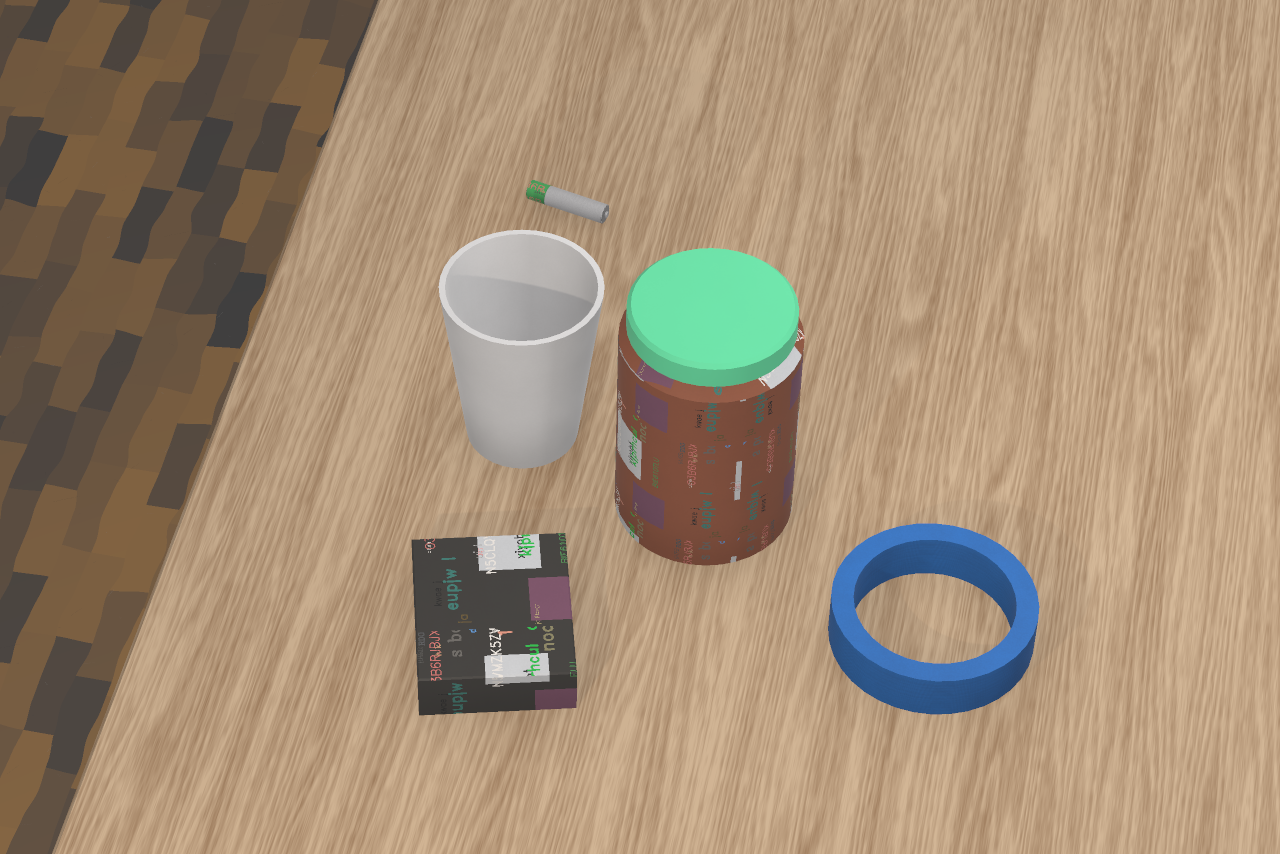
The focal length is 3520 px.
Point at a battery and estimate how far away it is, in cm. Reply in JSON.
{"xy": [567, 201], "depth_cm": 184.5}
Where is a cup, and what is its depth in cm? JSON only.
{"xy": [521, 378], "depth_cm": 166.7}
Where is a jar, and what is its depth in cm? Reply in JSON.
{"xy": [707, 406], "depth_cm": 159.8}
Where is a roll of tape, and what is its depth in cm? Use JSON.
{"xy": [925, 678], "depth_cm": 160.8}
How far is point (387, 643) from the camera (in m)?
1.648
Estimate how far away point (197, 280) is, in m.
3.144
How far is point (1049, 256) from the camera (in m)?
1.837
